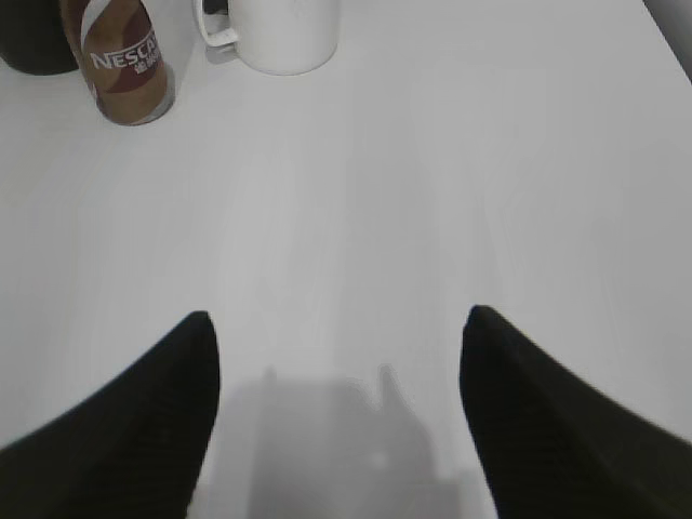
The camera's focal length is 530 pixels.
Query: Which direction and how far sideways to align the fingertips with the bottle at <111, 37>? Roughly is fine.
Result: Approximately 14 cm left.
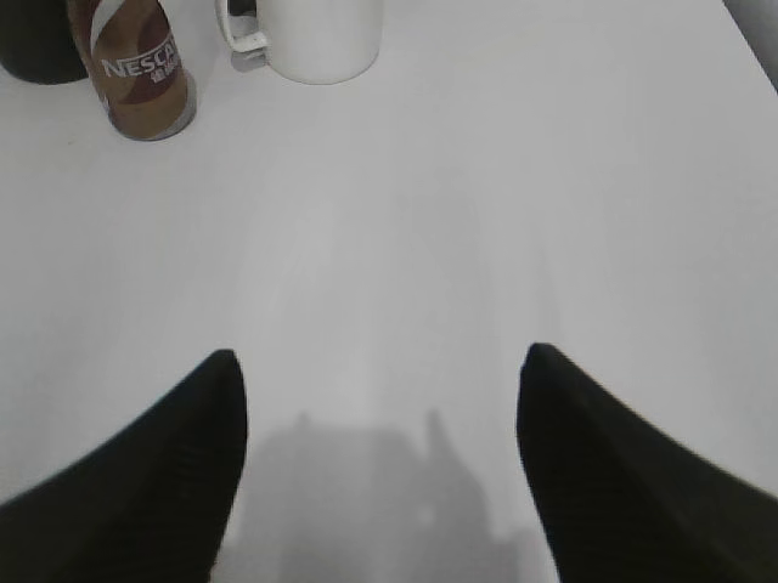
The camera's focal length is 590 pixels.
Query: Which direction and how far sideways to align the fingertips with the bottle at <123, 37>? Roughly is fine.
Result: Approximately 14 cm left.
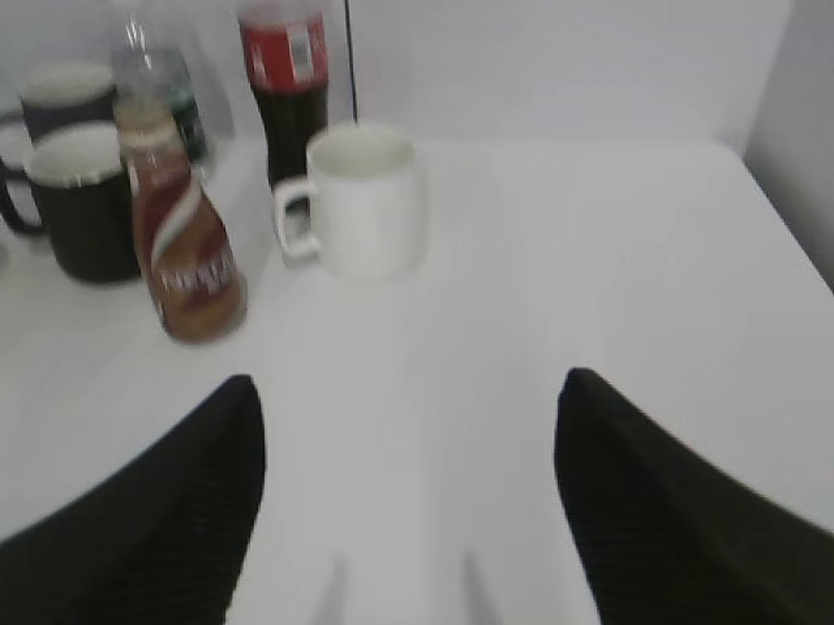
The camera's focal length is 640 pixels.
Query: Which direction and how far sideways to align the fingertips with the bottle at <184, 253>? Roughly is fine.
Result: Approximately 13 cm left.
